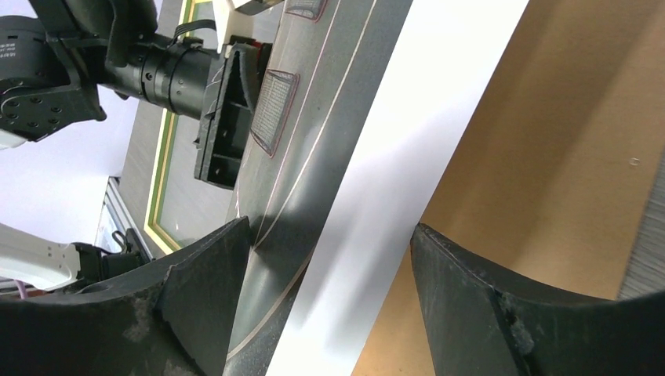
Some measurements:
### Measure the surface at x=647, y=195 to the surface at x=263, y=351, straight line. A rough figure will do.
Going straight from the surface at x=647, y=195 to the surface at x=263, y=351 covers 22 cm.

### Measure the surface at x=618, y=169 to the surface at x=479, y=316, straight line. A rough figure will do.
Going straight from the surface at x=618, y=169 to the surface at x=479, y=316 covers 18 cm.

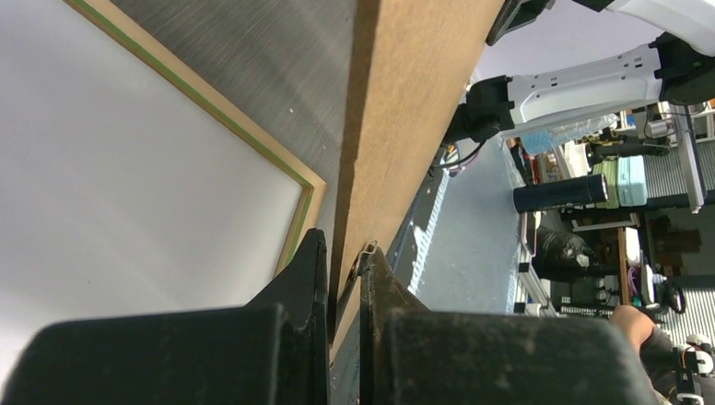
### Measure the surface at x=556, y=271 to the surface at x=660, y=177, straight line. A rough figure will do.
Going straight from the surface at x=556, y=271 to the surface at x=660, y=177 covers 200 cm.

### Measure the surface at x=113, y=78 to the surface at x=69, y=92, straight line. A rough figure will do.
Going straight from the surface at x=113, y=78 to the surface at x=69, y=92 covers 3 cm.

